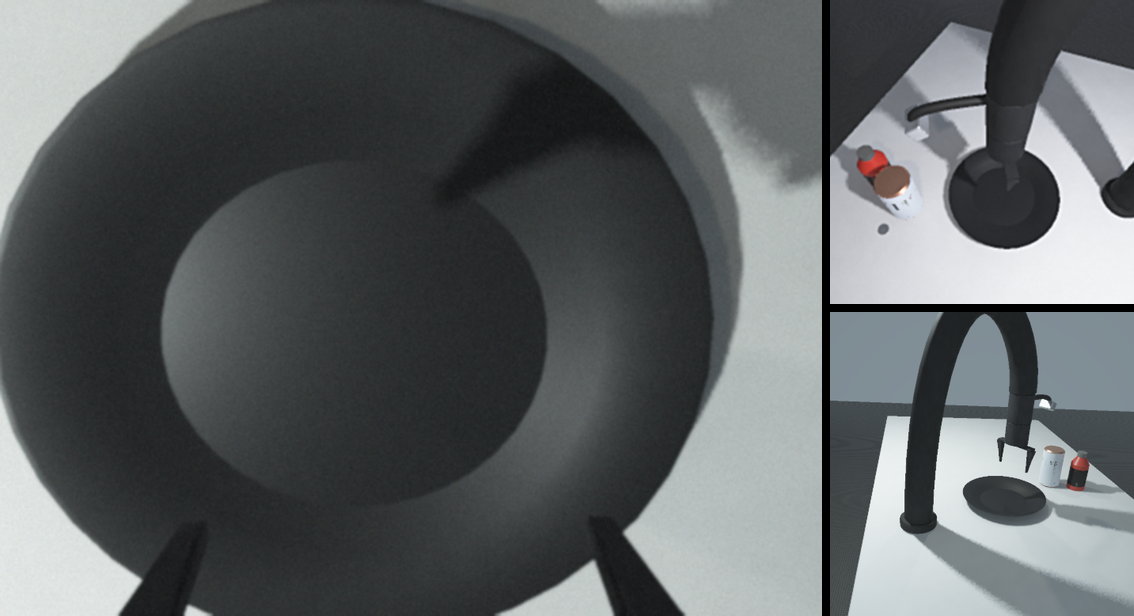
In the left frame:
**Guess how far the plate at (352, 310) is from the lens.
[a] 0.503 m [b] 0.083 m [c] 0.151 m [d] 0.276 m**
[d]

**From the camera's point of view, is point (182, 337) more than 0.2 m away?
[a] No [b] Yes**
[b]

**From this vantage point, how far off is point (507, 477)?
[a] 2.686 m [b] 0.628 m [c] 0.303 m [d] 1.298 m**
[c]

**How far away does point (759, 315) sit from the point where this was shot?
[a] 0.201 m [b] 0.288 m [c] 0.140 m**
[b]

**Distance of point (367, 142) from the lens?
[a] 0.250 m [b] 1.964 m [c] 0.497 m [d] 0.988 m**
[a]

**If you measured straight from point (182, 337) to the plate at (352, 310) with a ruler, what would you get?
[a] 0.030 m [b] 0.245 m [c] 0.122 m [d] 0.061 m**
[d]

